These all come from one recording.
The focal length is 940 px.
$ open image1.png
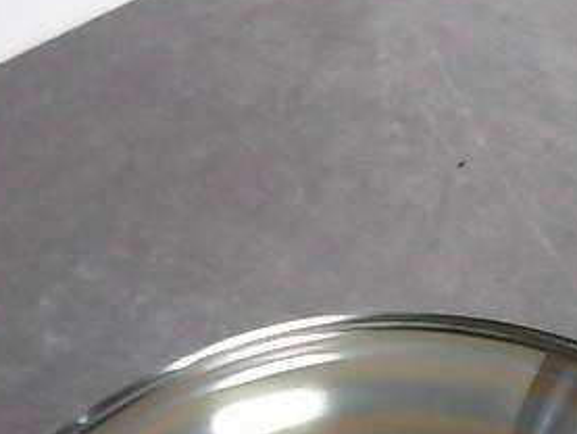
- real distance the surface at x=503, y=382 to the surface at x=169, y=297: 10.1in
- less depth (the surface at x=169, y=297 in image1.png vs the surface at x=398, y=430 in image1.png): the surface at x=398, y=430 in image1.png
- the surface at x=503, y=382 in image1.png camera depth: 7.4in
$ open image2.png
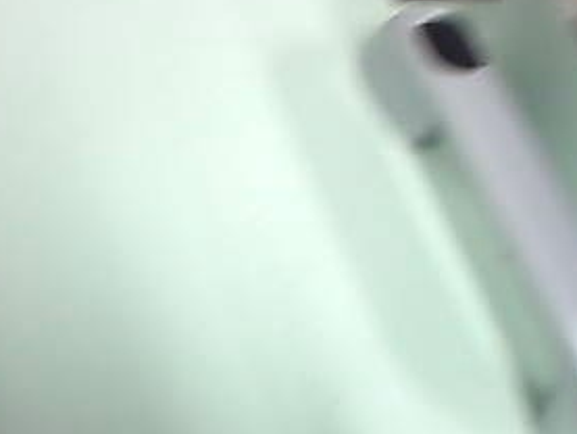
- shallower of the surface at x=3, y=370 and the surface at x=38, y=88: the surface at x=3, y=370
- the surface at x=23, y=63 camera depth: 11.0in
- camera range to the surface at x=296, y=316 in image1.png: 16.1in
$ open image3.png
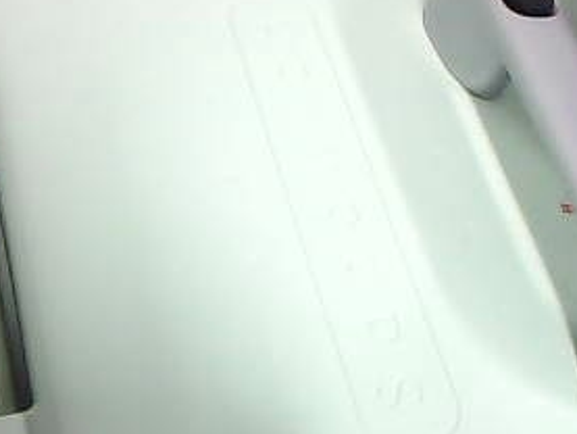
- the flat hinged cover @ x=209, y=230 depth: 9.7in
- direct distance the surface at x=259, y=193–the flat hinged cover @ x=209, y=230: 0.7in
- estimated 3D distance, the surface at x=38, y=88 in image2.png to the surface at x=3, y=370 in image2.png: 3.4in
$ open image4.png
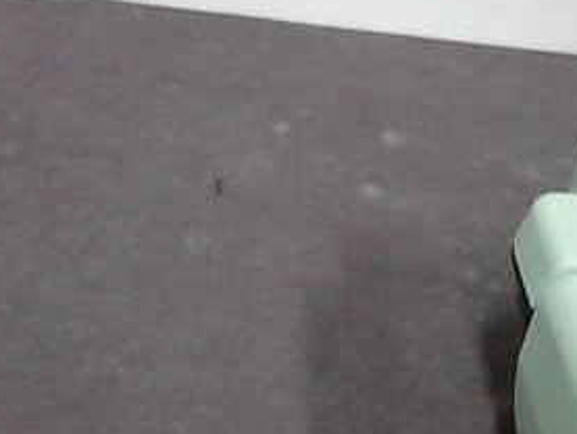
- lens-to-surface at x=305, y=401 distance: 13.0in
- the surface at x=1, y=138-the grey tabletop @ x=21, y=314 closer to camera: the grey tabletop @ x=21, y=314
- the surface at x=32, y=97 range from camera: 21.3in
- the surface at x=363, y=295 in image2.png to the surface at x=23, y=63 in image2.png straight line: 4.5in
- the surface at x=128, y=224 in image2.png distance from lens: 10.0in
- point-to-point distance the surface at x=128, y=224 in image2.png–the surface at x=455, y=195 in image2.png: 3.6in
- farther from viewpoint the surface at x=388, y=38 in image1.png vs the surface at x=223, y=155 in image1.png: the surface at x=388, y=38 in image1.png
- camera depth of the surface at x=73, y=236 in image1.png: 18.3in
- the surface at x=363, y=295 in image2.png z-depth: 10.1in
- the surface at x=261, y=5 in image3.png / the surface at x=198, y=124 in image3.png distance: 2.0in
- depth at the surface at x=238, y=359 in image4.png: 13.7in
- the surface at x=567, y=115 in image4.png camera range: 23.6in
